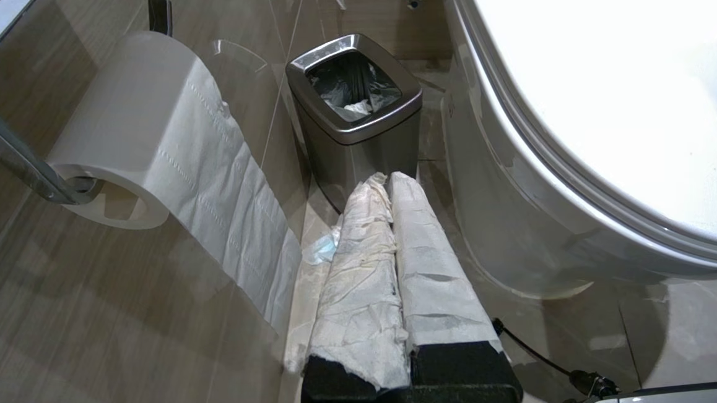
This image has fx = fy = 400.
Query: Can you tell how far pixel (174, 132) is from the camera?
Result: 219 mm
Query: What's the depth of pixel (654, 249) in this frame?
Result: 335 mm
Query: From pixel (17, 223), how far is pixel (128, 364)?
Result: 149 mm
Query: Tell me how far into the scene pixel (17, 223) sits, measured from the camera.
Result: 219 mm
Query: Find the depth of pixel (390, 31).
Result: 1046 mm
